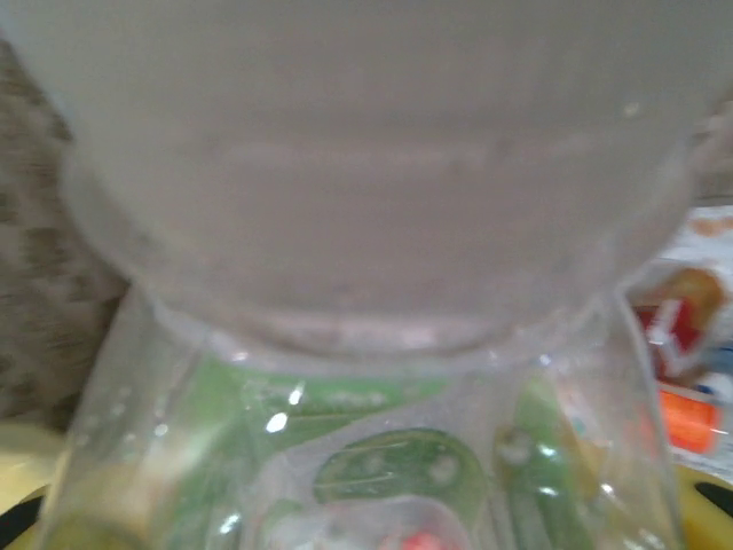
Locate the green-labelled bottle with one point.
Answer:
(378,458)

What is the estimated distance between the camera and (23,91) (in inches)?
18.77

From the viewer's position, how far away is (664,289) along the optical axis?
0.508 m

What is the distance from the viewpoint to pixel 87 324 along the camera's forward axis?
0.556 metres

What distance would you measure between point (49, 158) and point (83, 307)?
179 mm

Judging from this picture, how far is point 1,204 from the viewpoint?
44.5 cm

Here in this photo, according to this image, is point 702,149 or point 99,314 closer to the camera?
point 99,314

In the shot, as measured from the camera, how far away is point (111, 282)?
605 mm

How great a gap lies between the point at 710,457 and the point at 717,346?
0.388ft

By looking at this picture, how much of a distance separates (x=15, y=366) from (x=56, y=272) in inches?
4.44

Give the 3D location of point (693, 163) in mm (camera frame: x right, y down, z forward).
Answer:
(465, -162, 636)

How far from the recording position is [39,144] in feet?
1.622

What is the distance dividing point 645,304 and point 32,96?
28.46 inches

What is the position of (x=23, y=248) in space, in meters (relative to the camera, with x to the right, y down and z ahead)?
(-0.367, -0.029, 0.467)

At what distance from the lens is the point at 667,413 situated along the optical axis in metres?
0.422

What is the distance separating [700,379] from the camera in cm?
46.5
